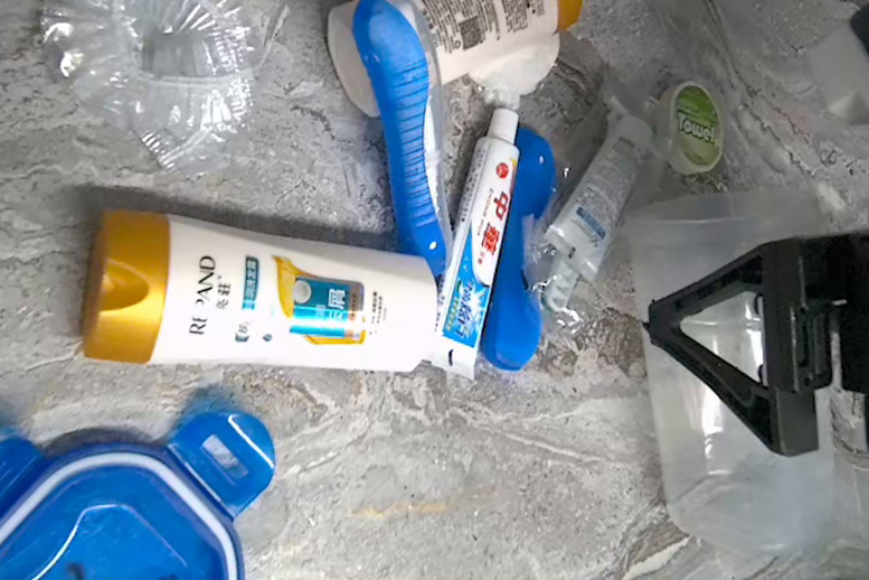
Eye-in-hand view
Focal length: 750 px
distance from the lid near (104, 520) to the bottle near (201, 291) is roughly 0.07 m
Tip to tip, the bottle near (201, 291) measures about 0.12 m.
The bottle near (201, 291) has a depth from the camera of 0.23 m.
